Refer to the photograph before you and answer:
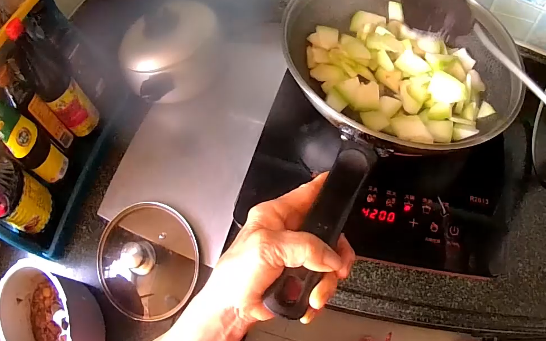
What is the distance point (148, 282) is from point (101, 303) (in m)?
0.103

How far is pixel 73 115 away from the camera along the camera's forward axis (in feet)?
1.830

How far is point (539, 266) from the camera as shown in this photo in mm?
449

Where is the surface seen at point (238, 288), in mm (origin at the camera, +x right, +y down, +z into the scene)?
(-26, 81, 226)

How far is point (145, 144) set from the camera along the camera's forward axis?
611mm

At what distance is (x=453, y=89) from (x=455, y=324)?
36.1 cm

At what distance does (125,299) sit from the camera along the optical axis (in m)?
0.511

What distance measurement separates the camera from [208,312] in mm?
241

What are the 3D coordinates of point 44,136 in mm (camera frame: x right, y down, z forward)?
(-404, -47, 501)

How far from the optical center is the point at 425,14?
1.195 ft

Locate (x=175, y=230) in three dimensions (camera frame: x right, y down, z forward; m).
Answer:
(-0.161, 0.098, 0.543)

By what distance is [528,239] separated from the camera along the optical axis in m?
0.475

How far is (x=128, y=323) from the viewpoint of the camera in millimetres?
488

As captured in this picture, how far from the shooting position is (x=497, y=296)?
1.446 feet

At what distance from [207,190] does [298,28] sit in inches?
11.16
